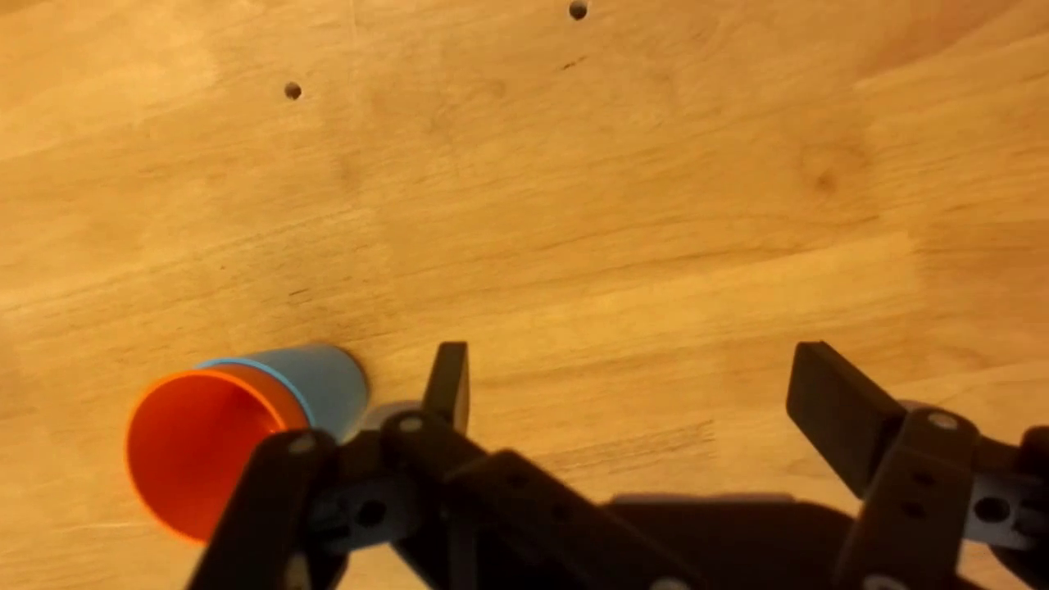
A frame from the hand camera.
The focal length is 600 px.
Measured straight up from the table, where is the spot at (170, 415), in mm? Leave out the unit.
74
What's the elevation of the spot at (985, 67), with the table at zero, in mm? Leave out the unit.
0
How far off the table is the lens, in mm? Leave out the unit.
320
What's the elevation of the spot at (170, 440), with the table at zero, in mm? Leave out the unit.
73
